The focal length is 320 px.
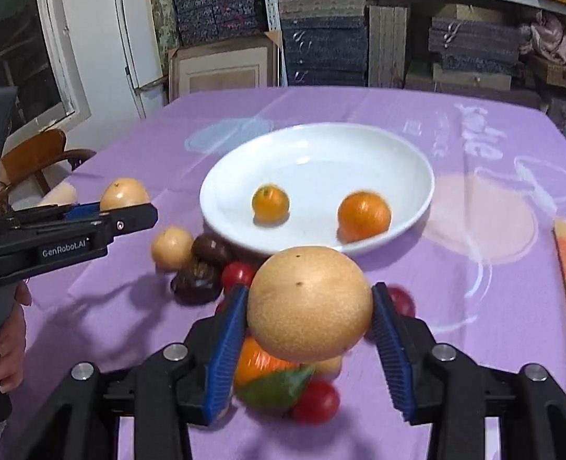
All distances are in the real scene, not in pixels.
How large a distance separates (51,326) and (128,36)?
154.0 cm

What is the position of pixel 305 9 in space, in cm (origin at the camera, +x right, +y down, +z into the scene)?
(8.1, -97.4, 117.5)

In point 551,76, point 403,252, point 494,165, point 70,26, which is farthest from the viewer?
point 70,26

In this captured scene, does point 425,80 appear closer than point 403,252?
No

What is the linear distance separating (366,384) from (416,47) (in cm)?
143.7

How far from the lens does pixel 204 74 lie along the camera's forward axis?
4.717 ft

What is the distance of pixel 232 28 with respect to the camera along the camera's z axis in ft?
4.558

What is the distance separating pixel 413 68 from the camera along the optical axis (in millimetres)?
1231

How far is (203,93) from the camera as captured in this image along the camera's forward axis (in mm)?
820

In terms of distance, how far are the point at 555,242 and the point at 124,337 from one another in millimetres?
444

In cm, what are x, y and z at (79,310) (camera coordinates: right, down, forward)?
(-21.7, 8.7, 28.4)

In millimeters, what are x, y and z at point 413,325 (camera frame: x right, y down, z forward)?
(39, 29, 88)

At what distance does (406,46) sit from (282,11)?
0.582 meters

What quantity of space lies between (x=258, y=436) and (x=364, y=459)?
7.0 centimetres

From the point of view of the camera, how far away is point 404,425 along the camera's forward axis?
172 millimetres

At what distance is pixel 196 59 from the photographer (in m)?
1.410

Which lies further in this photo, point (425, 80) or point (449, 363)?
point (425, 80)

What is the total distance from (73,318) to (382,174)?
1.286ft

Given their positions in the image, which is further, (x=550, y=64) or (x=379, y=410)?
(x=550, y=64)

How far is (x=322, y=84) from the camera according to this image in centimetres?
138.7

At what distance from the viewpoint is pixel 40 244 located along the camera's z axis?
12.8 cm

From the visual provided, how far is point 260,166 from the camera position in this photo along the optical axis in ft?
1.380

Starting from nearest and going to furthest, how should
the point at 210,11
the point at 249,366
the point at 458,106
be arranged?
the point at 249,366 → the point at 458,106 → the point at 210,11
